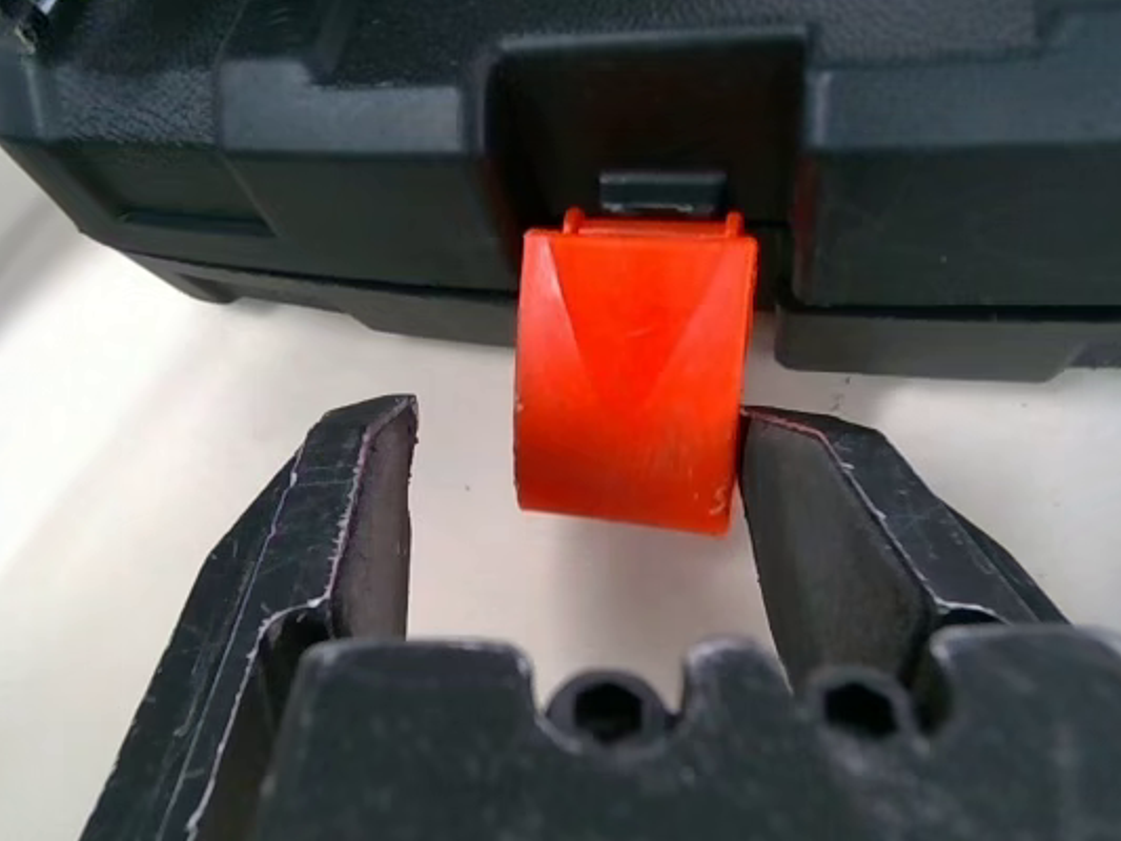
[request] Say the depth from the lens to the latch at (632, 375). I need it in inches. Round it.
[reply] 4 in
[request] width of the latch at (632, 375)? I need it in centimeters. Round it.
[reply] 3 cm
